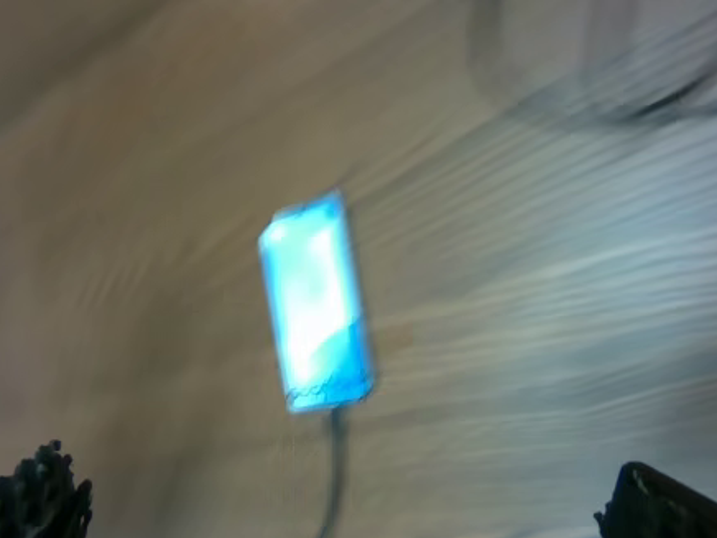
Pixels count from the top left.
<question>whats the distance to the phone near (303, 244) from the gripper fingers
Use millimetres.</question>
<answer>351 millimetres</answer>
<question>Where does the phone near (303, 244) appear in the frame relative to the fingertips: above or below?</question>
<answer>above</answer>
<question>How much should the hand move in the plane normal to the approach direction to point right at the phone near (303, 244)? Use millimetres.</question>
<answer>45 millimetres left / 73 millimetres down</answer>
